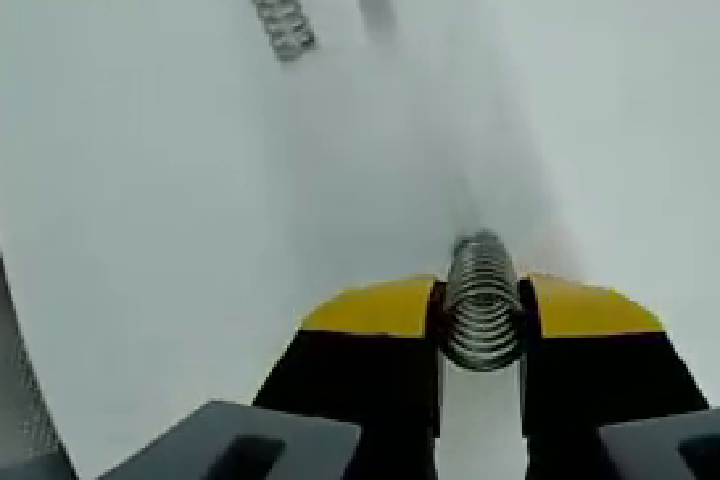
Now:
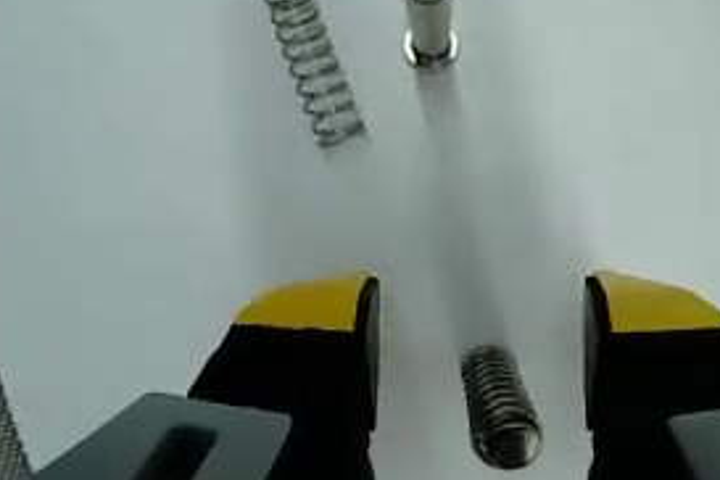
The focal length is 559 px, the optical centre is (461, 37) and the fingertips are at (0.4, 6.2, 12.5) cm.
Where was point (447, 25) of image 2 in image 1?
out of view
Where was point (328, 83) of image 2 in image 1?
[284, 8]
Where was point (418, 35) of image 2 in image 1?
out of view
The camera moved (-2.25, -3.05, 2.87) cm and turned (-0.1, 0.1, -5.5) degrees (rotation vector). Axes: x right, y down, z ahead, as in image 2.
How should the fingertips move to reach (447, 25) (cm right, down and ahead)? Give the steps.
Match in image 1: out of view, so can't triangulate
Depth ≈ 13.6 cm
Right of the camera = (x − centre x) × depth / focal length = (447 − 461) × 13.6 / 559 = -0.3 cm
Down from the camera = (y − centre y) × depth / focal length = (25 − 37) × 13.6 / 559 = -0.3 cm
From the fingertips = (right, down, depth) − fingertips = (-0.3, -0.3, 13.6) − (0.4, 6.2, 12.5) = (-0.7, -6.5, 1.1) cm
Between the fingers? no
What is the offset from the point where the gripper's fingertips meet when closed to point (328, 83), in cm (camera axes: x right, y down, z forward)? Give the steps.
Match in image 1: (284, 8)
Lens distortion: small
Corrected for the turn = (284, 8) rotated by (0.1, -0.1, 5.5) degrees = (287, -10)
Disparity in y = -10 − 83 = -93 px
Pixels from centre = -10 − 37 = -47 px
Depth = (focal length × move down − pixels from centre × move ahead) / disparity = (559 × (-3.05) − (-47) × 2.87) / (-93) = (-1704.95 − (-134.89)) / (-93) = -1570.06 / (-93) = 16.9 cm
Right of the camera = (x − centre x) × depth / focal length = (328 − 461) × 16.9 / 559 = -4.0 cm
Down from the camera = (y − centre y) × depth / focal length = (83 − 37) × 16.9 / 559 = 1.4 cm
From the fingertips = (right, down, depth) − fingertips = (-4.0, 1.4, 16.9) − (0.4, 6.2, 12.5) = (-4.4, -4.8, 4.4) cm
Between the fingers? no
